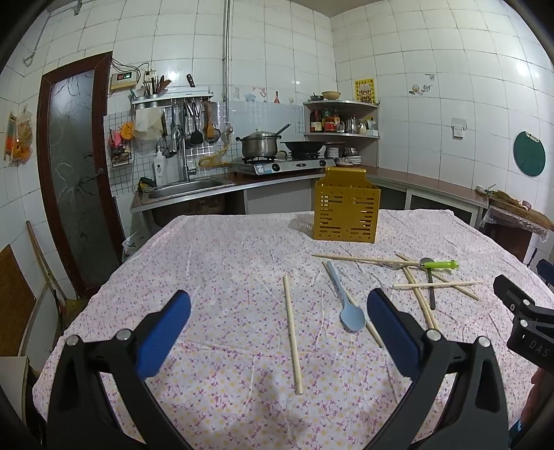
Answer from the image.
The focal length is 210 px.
Find the depth of the spot at (148, 105).
A. 107 centimeters
B. 163 centimeters

A.

How far back is the spot at (194, 269) relative to the blue spoon located at (353, 318), as seen by the camera?
A. 6 centimeters
B. 12 centimeters

B.

In terms of depth, which comes first from the camera: the spot at (122, 320) or the spot at (206, 206)?
A. the spot at (206, 206)
B. the spot at (122, 320)

B.

Quick one: depth of the spot at (182, 396)?
A. 16 centimeters
B. 27 centimeters

A.

